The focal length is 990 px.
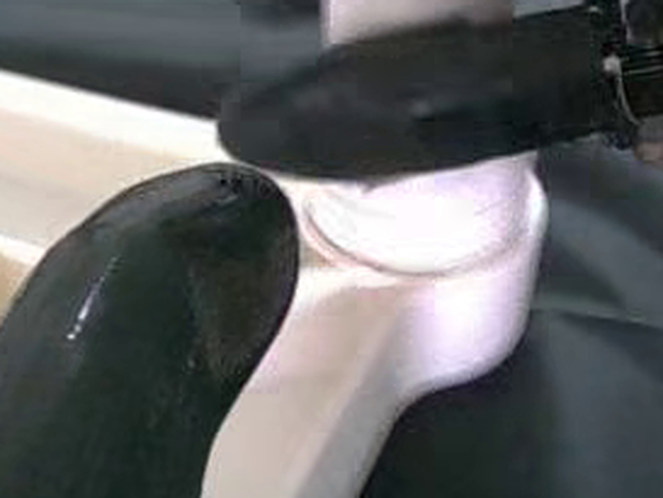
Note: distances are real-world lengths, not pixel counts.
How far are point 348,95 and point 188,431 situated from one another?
0.100 metres

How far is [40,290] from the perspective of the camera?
2.92 inches

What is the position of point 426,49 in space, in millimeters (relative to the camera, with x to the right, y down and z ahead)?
(17, -35, 168)

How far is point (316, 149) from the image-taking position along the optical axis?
0.571 feet

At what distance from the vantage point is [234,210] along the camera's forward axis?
0.093 meters

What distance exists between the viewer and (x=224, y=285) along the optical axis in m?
0.088

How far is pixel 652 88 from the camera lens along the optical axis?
0.166m

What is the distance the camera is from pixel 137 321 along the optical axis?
7.2 cm

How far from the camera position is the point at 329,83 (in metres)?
0.170

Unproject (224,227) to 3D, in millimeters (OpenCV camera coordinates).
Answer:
(-9, -2, 90)

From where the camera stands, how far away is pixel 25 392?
0.212 feet

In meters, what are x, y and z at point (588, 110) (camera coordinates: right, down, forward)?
(0.045, -0.024, 0.168)

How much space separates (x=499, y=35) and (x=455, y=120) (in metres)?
0.017

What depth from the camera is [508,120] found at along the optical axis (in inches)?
6.59
